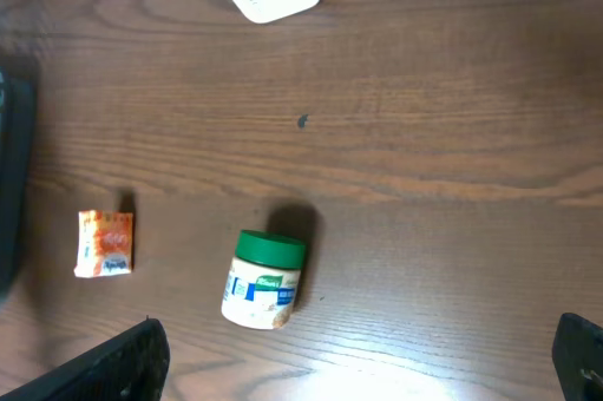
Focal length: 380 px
The left/right gap between the gripper fingers and the green-lidded jar measures 8cm to the left.
Ignoring sideways offset, the green-lidded jar is ahead of the fingertips along the gripper's pointing direction by 23cm.
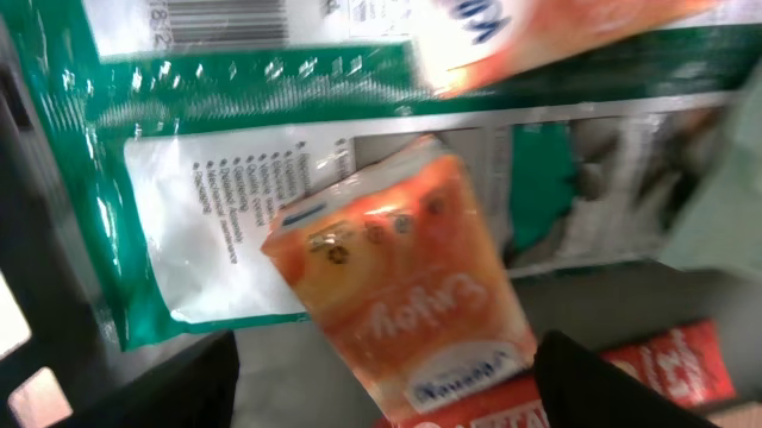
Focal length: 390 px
Ignoring sideways offset, the packet @ x=379, y=249 is ahead of the fingertips along the gripper's pointing direction by 1cm.
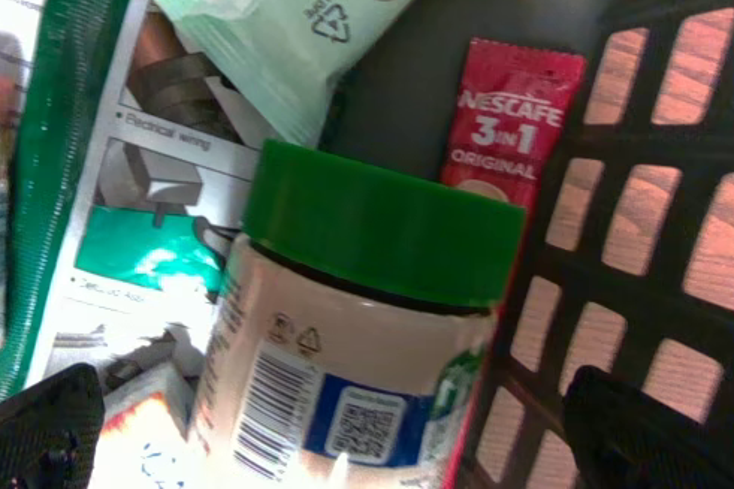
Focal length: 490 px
Ignoring sideways offset, the green cap is ahead of the fingertips along the gripper's pointing direction by 1cm.
